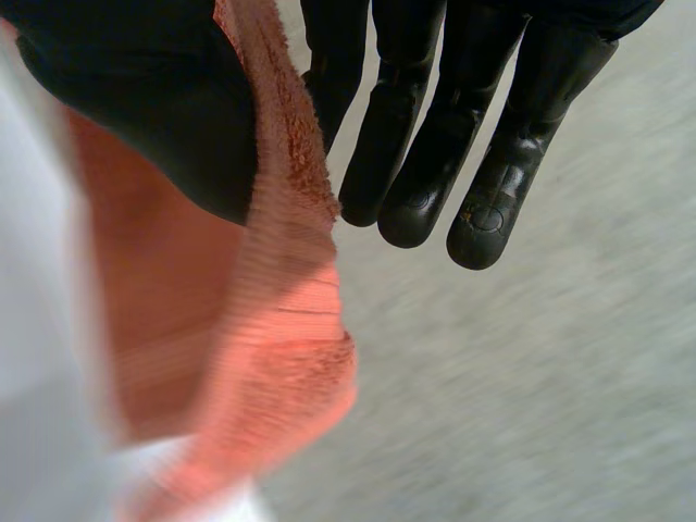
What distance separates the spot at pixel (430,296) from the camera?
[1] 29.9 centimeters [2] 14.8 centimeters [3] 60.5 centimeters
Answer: 3
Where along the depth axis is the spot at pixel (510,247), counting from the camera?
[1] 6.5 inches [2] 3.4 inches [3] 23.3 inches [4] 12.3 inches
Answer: 3
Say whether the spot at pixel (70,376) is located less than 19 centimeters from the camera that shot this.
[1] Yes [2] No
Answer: 2
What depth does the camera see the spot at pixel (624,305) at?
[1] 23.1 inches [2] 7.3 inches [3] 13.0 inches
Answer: 1
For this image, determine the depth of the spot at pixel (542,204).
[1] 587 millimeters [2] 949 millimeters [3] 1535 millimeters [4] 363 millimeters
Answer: 1
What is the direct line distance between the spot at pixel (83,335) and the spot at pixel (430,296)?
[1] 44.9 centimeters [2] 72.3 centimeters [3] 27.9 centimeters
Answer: 1
